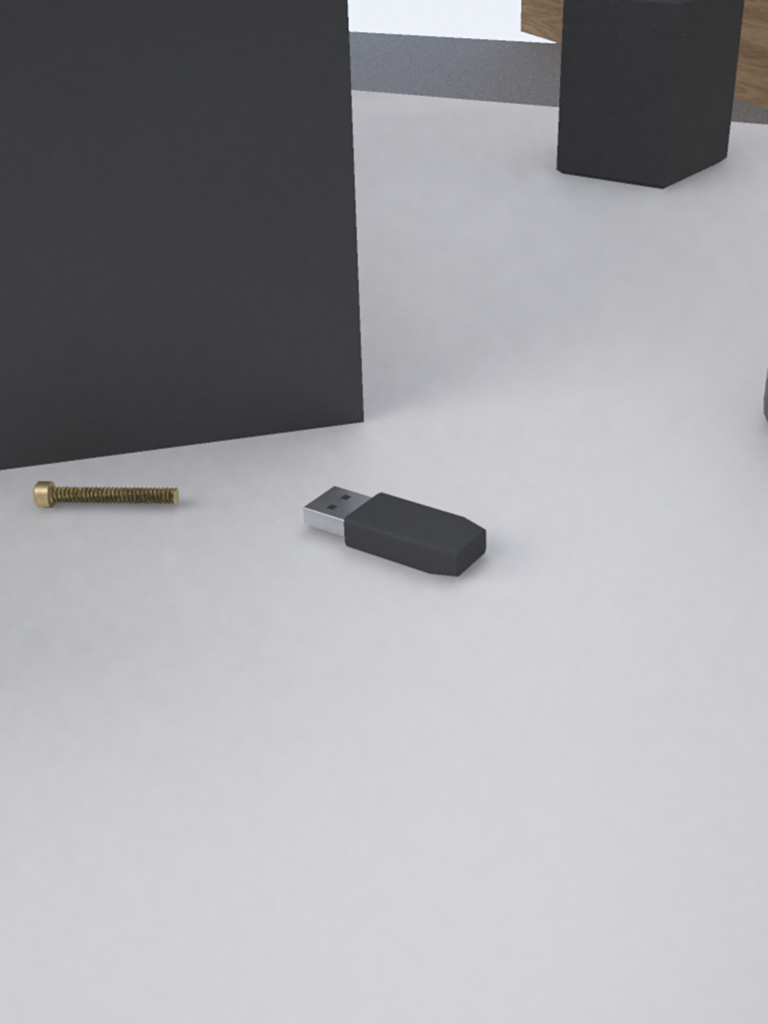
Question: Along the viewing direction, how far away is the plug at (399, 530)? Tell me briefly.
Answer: Maybe 25.5 centimetres.

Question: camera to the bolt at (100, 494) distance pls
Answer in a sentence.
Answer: It's roughly 28.0 centimetres from the lens.

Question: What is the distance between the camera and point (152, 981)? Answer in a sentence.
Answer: I'd say 16.5 centimetres.

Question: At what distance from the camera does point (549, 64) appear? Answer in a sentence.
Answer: That's 429.8 centimetres.

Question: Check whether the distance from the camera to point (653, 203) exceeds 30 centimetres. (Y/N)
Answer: Y

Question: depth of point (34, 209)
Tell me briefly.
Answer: Roughly 27.3 centimetres from the viewpoint.

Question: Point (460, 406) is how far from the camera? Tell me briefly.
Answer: Roughly 32.6 centimetres from the viewpoint.

